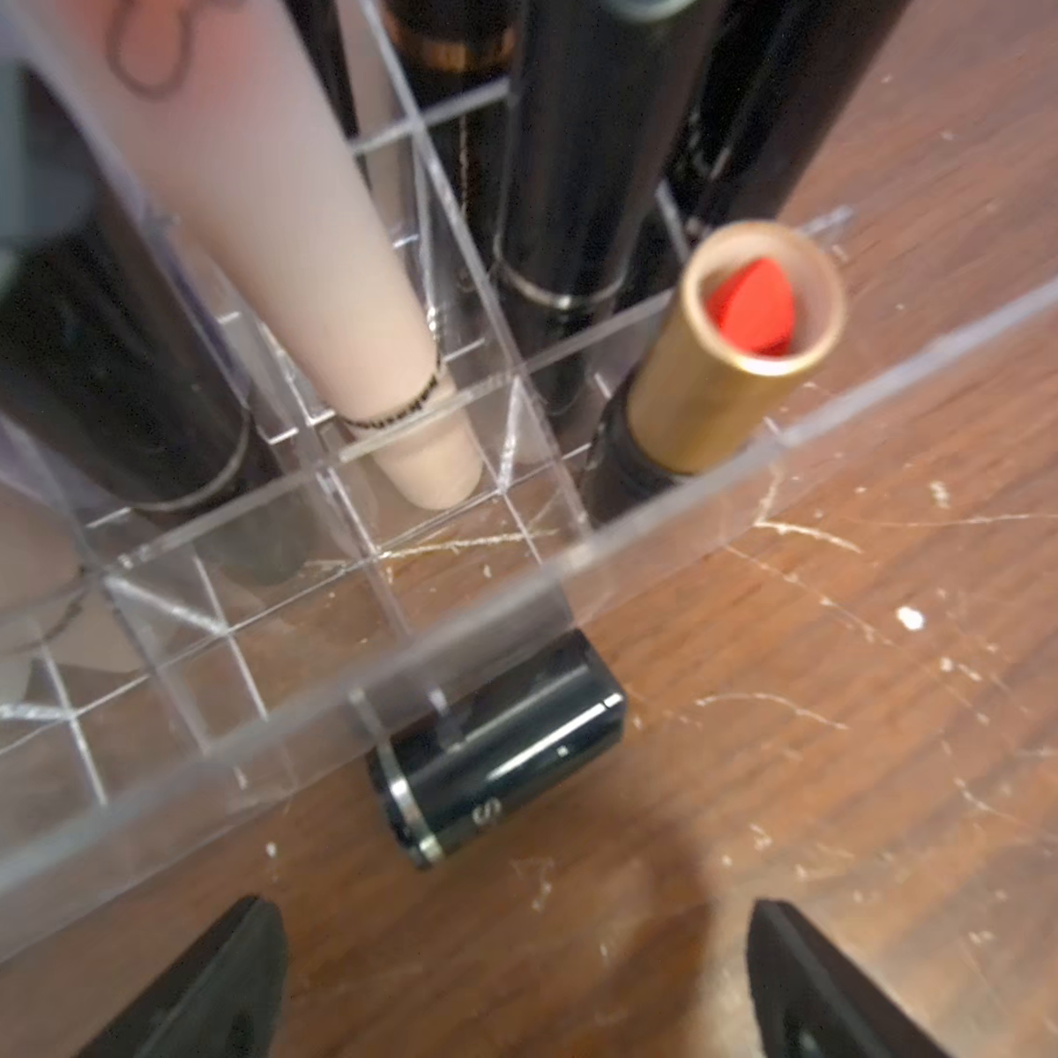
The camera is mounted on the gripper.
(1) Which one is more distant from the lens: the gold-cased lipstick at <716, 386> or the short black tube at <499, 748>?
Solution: The short black tube
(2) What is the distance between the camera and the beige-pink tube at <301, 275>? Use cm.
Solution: Roughly 6.8 centimetres
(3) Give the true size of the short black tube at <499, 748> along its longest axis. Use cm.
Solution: Roughly 4.2 centimetres
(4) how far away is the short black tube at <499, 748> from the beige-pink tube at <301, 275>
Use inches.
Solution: Roughly 2.7 inches
